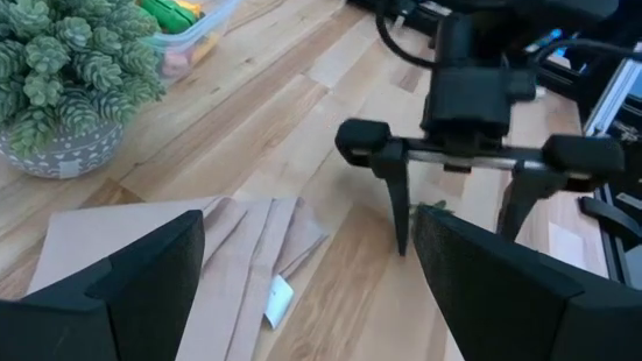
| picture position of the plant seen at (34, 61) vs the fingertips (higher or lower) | Higher. |
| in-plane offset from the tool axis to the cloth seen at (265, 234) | Left: 2 centimetres / down: 9 centimetres. |
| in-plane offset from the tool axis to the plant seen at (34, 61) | Left: 14 centimetres / up: 4 centimetres. |
